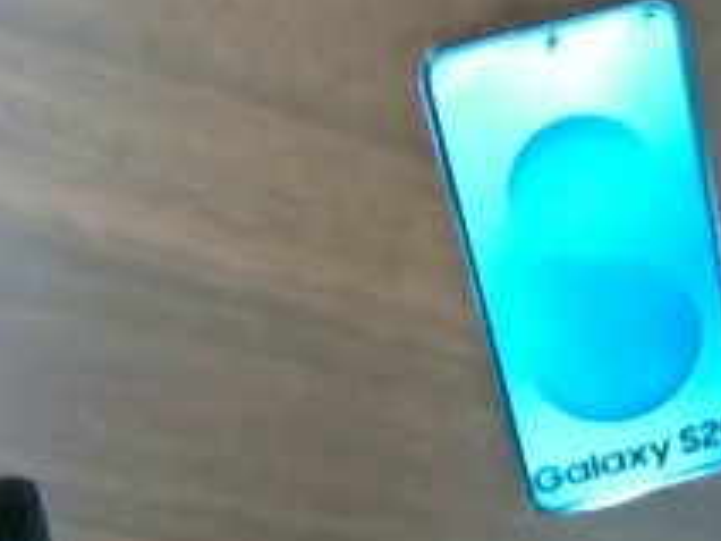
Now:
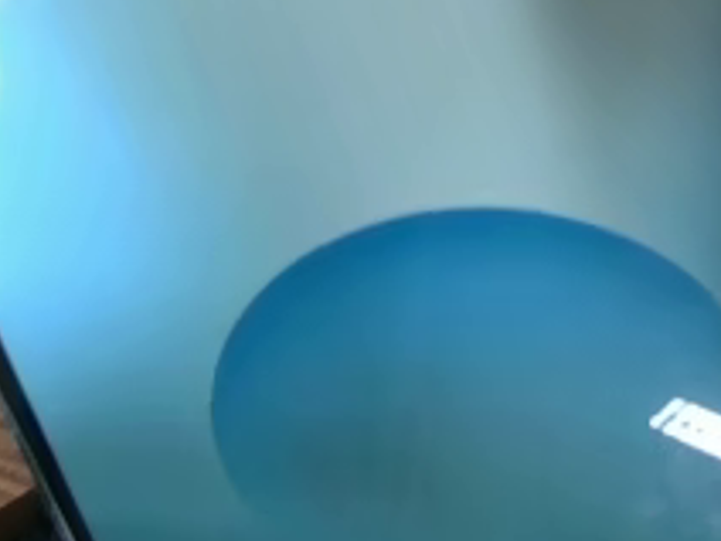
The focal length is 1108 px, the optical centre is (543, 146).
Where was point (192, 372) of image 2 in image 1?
[506, 183]
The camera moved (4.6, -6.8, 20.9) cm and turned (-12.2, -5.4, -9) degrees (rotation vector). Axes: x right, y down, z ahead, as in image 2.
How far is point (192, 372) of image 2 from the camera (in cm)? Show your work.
In image 1: (506, 183)
Lens distortion: small
Corrected for the turn = (506, 183) rotated by (12.2, 5.4, 9) degrees = (624, -52)
Shift in x = 624 − 192 = 432 px
Pixels from centre = 624 − 543 = 81 px
Depth = (focal length × move right − pixels from centre × move ahead) / shift = (1108 × 4.6 − 81 × 20.9) / 432 = (5096.8 − 1692.9) / 432 = 3403.9 / 432 = 7.9 cm
